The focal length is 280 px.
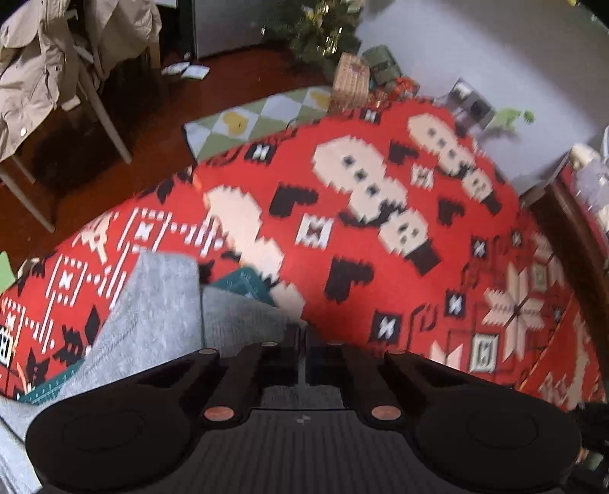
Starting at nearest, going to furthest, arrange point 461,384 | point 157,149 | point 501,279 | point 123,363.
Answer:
1. point 461,384
2. point 123,363
3. point 501,279
4. point 157,149

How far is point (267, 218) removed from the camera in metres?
0.213

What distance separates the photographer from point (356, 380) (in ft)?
0.247

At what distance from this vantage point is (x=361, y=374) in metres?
0.079

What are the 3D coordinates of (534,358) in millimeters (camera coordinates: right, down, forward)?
(236, 94, 208)

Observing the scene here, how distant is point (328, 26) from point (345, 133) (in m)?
0.972

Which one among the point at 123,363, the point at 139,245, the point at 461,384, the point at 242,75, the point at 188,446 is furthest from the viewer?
the point at 242,75

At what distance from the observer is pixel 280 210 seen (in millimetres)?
218

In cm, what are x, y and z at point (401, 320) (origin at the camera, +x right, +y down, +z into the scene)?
(7.3, 4.0, 20.2)

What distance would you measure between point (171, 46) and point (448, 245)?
4.853ft

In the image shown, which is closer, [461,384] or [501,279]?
[461,384]

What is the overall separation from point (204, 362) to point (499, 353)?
0.805 feet

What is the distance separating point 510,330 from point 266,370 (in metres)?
0.242

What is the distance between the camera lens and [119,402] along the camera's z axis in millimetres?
55

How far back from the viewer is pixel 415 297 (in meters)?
0.210

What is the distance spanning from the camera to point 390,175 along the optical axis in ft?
0.814

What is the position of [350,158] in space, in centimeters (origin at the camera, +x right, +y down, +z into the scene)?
(4.3, -10.0, 24.7)

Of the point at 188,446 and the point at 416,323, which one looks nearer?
the point at 188,446

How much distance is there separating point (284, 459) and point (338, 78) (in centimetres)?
101.1

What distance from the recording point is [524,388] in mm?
196

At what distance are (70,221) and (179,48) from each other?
0.952m

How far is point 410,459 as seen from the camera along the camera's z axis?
4.4 centimetres

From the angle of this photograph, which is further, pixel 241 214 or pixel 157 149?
pixel 157 149
